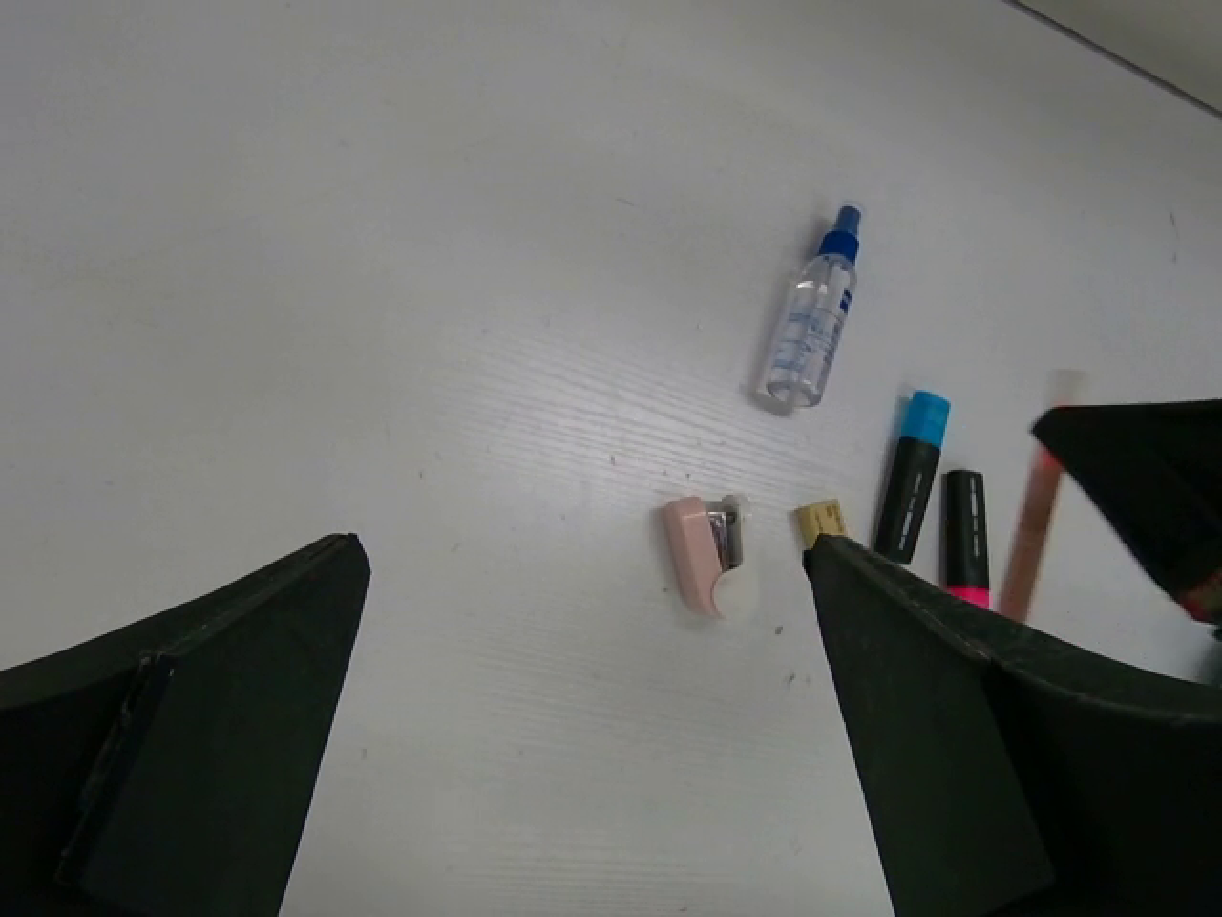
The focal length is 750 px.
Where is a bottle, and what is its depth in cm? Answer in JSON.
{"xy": [804, 342], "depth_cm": 41.1}
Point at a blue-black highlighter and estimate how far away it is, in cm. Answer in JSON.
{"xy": [919, 449], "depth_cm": 44.0}
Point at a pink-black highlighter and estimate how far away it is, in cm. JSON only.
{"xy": [965, 530], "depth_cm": 44.6}
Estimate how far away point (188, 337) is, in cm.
33.1
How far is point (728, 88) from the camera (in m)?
0.453
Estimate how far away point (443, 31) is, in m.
0.396
